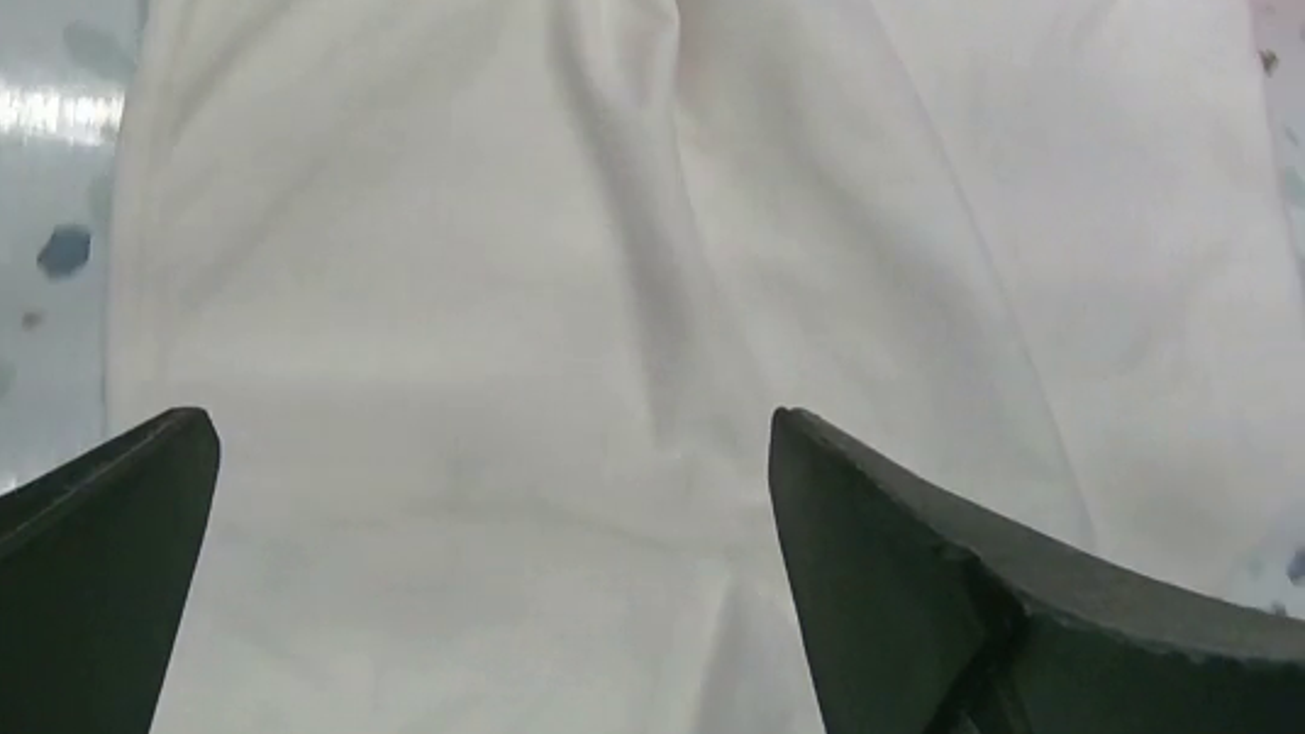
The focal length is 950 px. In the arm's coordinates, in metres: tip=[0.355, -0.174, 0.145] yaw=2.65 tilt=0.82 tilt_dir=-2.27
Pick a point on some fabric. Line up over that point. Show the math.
Fabric: pixel (657, 62)
Spot straight below the gripper: (404, 331)
Error right in the picture: about 0.078 m
Error up in the picture: about 0.083 m
Picture right, in the arm's axes = (cos(yaw), sin(yaw)) = (cos(2.65), sin(2.65)) = (-0.882, 0.472)
Picture up, in the arm's axes = (-sin(yaw), cos(yaw)) = (-0.472, -0.882)
Move = error right * picture right + error up * picture up = 0.078 * (-0.882, 0.472) + 0.083 * (-0.472, -0.882) = (-0.108, -0.036) m
Goal = tip + move = (0.355, -0.174) + (-0.108, -0.036) = (0.247, -0.210) m
Distance to move = sqrt((-0.108)^2 + (-0.036)^2) = 0.114 m
Lined up before the move (within 0.02 m)? 0.114 >= 0.02, so no
